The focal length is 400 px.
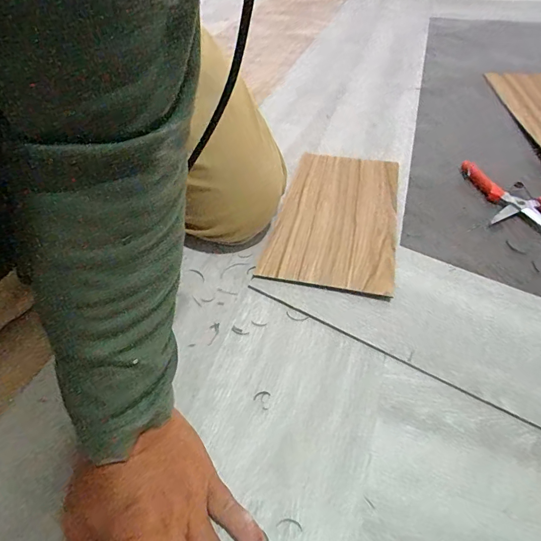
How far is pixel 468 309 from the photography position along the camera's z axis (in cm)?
42.1

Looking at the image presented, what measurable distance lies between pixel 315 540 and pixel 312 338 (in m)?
0.17

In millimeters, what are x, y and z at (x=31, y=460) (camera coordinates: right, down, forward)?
(-193, 152, 318)

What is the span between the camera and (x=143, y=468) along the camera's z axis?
0.910ft

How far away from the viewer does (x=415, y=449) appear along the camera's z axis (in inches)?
12.84

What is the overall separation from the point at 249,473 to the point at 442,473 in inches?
5.87

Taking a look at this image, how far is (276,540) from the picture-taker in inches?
11.03

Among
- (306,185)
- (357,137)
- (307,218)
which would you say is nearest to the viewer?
(307,218)

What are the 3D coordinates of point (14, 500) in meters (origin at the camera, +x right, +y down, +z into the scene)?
(-0.195, 0.174, 0.300)

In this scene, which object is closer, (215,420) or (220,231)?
(215,420)

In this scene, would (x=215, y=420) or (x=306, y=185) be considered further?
(x=306, y=185)

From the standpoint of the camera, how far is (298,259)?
466mm

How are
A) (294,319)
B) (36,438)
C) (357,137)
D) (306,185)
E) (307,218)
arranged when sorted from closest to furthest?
(36,438) < (294,319) < (307,218) < (306,185) < (357,137)

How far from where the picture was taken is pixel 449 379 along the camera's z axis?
36.4cm

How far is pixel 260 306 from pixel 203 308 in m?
0.06

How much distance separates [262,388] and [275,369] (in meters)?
0.02

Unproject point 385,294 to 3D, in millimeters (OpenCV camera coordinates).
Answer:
(122, 26, 427)

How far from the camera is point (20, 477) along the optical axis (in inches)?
12.19

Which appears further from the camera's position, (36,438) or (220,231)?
(220,231)

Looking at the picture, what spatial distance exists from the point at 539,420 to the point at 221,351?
0.28 metres

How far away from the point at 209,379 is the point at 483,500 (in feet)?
0.76

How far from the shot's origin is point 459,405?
34.9 centimetres

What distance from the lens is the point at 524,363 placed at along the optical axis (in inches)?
14.83
